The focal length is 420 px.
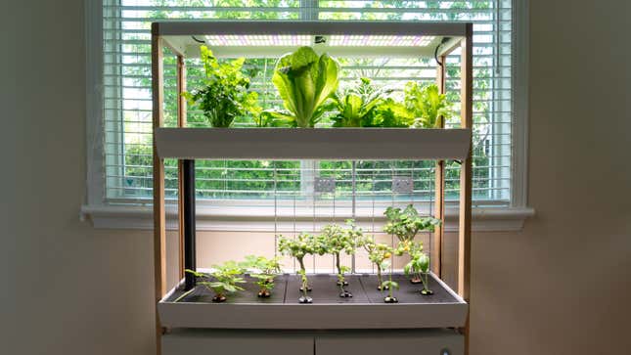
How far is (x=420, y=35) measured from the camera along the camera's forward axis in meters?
1.31

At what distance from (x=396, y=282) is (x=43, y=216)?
1449 mm

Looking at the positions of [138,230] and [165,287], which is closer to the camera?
[165,287]

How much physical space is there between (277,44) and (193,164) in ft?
1.72

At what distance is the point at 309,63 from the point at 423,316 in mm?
862

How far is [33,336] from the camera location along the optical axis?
5.75 feet

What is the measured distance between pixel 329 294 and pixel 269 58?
0.95m

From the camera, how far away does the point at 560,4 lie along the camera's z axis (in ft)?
5.57

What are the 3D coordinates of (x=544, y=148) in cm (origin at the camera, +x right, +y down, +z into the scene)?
(94, -12, 172)

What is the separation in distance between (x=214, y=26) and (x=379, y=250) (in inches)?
35.1

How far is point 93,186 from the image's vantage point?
1.71m

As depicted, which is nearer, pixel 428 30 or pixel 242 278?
pixel 428 30

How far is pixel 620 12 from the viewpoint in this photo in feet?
5.59

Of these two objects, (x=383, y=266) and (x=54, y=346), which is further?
(x=54, y=346)

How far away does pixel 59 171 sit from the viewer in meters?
1.72

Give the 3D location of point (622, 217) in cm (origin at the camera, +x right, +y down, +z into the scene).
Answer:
(128, 17, 174)

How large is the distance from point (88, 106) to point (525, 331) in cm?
204

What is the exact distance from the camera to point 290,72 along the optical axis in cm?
133

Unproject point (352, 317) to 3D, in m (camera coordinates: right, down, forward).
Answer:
(0.11, 0.42, 1.26)

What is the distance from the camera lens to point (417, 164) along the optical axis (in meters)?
1.79

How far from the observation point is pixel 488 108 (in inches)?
69.6
